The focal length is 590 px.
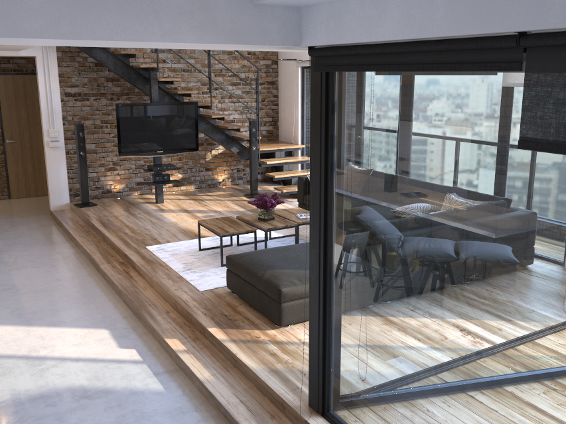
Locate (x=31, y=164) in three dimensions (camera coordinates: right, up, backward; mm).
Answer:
(-4365, 824, -10345)

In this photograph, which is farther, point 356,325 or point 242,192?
point 242,192

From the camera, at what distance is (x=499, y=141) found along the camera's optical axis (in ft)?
6.90

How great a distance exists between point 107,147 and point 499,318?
796 centimetres

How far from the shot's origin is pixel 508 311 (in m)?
2.16

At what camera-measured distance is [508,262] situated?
2.13 m

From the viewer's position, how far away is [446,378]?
98.1 inches

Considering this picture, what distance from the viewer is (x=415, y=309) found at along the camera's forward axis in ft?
8.58

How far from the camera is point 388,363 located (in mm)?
2830

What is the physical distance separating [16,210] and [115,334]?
17.9 feet

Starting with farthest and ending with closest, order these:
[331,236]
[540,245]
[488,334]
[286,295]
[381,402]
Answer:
[286,295] > [331,236] > [381,402] > [488,334] > [540,245]

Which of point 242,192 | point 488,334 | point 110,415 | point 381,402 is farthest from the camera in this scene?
point 242,192

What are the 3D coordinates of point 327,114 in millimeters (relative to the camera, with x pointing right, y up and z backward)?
(227, 496, -2998)

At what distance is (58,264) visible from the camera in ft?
22.2

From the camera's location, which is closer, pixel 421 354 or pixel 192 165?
pixel 421 354

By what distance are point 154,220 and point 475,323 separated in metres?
6.13

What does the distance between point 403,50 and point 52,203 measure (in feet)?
25.5

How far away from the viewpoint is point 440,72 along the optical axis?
231 cm

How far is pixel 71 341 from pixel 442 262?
3482mm

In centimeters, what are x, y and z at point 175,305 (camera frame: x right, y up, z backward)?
(-94, -82, -517)

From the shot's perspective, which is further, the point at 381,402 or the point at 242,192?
the point at 242,192

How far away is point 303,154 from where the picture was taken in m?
10.1

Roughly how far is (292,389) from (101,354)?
1727mm
